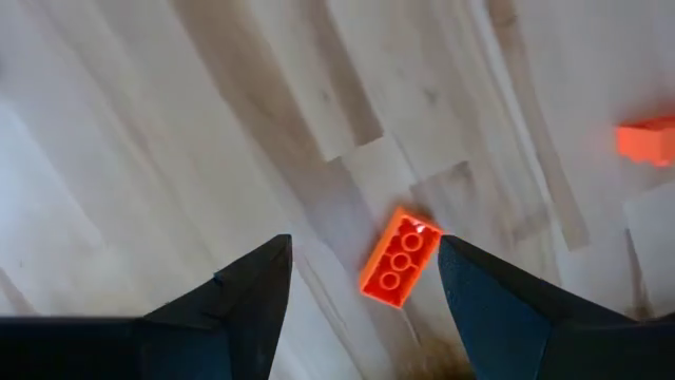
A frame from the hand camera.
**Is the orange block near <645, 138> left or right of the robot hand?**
Right

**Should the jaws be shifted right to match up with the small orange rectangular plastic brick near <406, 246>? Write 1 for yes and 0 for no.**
1

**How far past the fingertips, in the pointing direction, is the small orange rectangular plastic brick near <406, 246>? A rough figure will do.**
4 in

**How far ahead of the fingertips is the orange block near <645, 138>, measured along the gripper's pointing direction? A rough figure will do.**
5 in

